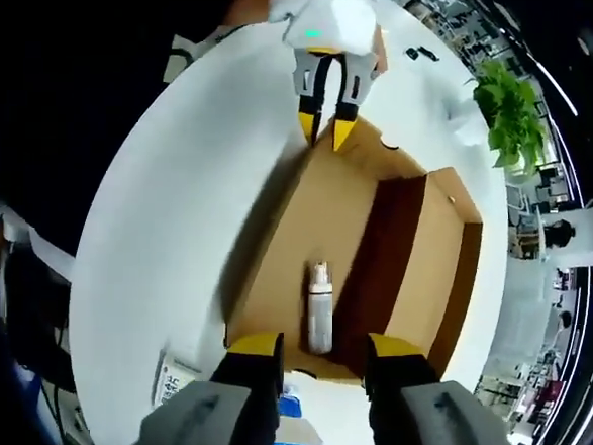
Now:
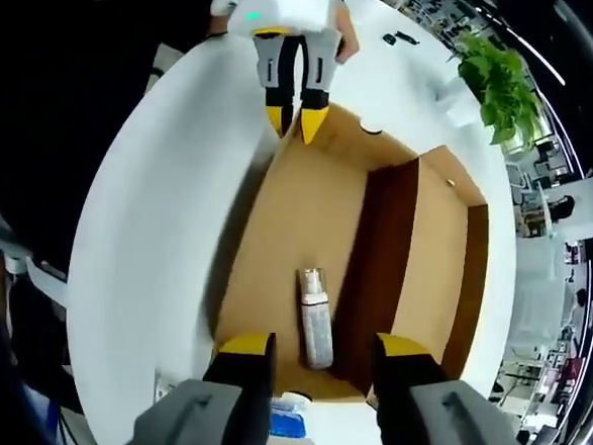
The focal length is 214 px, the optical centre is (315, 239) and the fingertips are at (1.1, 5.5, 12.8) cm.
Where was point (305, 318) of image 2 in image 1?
[310, 305]
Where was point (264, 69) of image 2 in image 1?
[300, 78]
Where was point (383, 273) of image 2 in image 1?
[383, 274]
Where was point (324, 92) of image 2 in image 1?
[356, 107]
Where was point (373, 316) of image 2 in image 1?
[371, 312]
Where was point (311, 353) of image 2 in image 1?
[312, 338]
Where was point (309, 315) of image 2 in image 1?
[314, 303]
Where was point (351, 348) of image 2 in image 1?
[349, 337]
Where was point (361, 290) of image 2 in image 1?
[361, 288]
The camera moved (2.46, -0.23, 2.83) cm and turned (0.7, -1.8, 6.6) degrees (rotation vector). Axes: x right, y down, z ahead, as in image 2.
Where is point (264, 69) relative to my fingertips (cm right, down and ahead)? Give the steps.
In image 1: (300, 78)
Lens distortion: too large to triangulate
Depth ≈ 16.0 cm
Right of the camera ≈ -5.2 cm
Down from the camera ≈ -17.2 cm
From the fingertips = (right, down, depth) - fingertips = (-5.2, -17.2, 16.0) - (1.1, 5.5, 12.8) = (-6.3, -22.7, 3.2) cm
Between the fingers? no
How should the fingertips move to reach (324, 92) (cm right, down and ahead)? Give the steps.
In image 1: (356, 107)
Lens distortion: too large to triangulate
Depth ≈ 17.6 cm
Right of the camera ≈ 0.9 cm
Down from the camera ≈ -14.6 cm
From the fingertips = (right, down, depth) - fingertips = (0.9, -14.6, 17.6) - (1.1, 5.5, 12.8) = (-0.2, -20.1, 4.8) cm
Between the fingers? no
